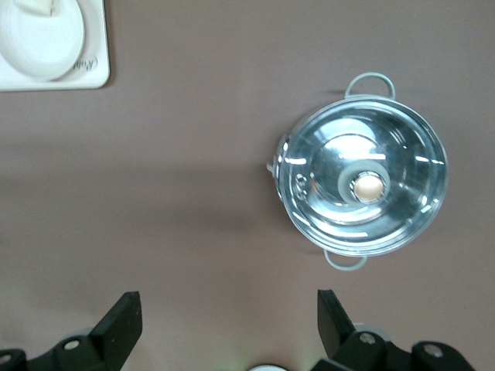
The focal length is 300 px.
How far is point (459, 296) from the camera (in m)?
0.59
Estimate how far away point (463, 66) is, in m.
0.51
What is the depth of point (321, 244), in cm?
46.8
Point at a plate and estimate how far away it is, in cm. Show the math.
Position in the image: (42, 46)
Endpoints: (42, 16), (42, 80)
Span in the image = 80 - 16 = 64 px
Actual span: about 12.4 cm
Distance from the camera = focal length * actual span / span in the image = 300 * 12.4 / 64 = 58.1 cm
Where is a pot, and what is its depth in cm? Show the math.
Position in the image: (358, 170)
Endpoints: (297, 227), (428, 124)
Span in the image = sqrt((428 - 297)^2 + (227 - 124)^2) = 167 px
Actual span: about 23.9 cm
Distance from the camera = focal length * actual span / span in the image = 300 * 23.9 / 167 = 42.9 cm
